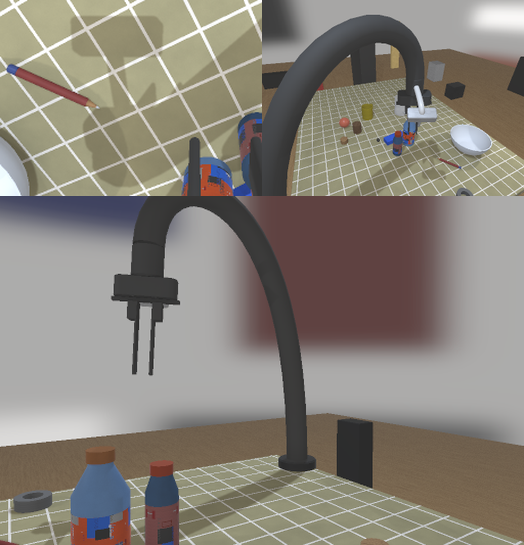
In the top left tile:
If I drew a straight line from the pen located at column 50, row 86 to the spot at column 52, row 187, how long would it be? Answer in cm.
15.4 centimetres
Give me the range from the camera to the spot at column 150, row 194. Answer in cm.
46.0 centimetres
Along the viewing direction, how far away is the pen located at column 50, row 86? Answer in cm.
40.9 centimetres
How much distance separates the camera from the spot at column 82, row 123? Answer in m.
0.434 metres
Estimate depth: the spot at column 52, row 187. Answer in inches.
19.2 inches
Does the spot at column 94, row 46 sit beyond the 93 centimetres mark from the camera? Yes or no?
No
